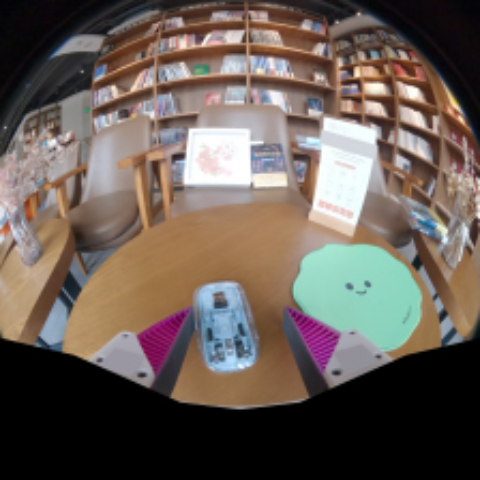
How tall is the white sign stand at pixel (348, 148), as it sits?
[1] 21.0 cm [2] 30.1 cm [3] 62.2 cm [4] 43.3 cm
1
